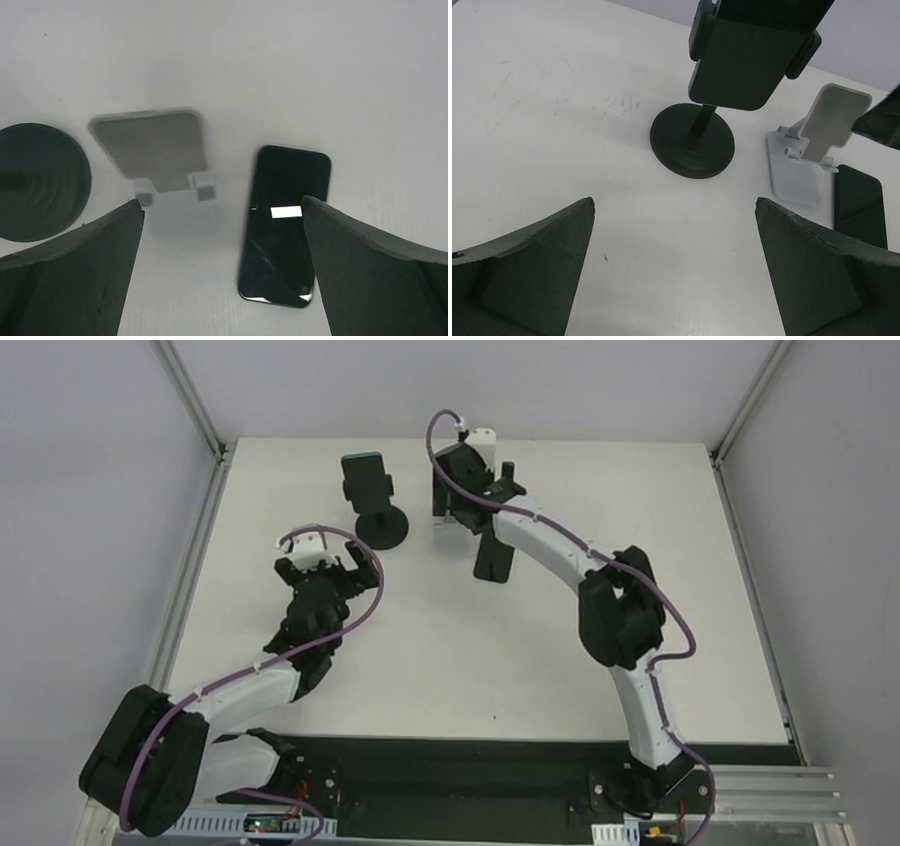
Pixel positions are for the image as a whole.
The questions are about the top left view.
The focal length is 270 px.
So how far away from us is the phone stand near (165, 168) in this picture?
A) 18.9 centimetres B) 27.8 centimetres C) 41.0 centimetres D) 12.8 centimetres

A

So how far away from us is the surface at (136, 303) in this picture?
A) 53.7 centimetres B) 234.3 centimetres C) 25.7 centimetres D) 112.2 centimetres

C

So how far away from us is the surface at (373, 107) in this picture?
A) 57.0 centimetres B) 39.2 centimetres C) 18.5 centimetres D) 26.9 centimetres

D

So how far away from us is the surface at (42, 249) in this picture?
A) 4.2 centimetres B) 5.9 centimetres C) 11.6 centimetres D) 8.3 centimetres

D

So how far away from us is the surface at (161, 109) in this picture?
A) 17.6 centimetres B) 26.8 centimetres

B

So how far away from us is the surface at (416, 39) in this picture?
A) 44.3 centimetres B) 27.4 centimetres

B

